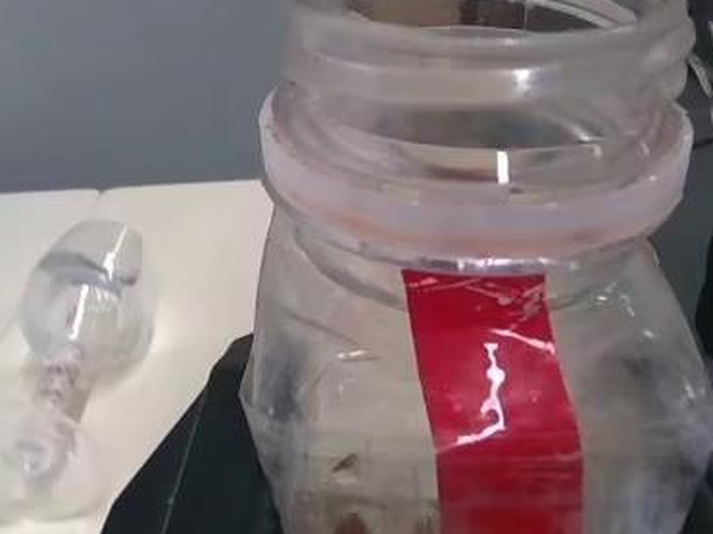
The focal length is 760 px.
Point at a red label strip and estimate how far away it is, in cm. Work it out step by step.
Position in the image: (506, 435)
Endpoints: (441, 503), (580, 488)
Apparent size = √((580 - 441)² + (503 - 488)²) = 140 px
Real size ≈ 1.1 cm
Distance from the camera = focal length · real size / apparent size = 760 · 1.1 / 140 = 6.0 cm
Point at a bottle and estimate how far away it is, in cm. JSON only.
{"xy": [496, 477], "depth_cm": 6.0}
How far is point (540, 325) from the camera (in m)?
0.064
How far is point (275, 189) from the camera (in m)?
0.067
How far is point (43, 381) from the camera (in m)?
0.346
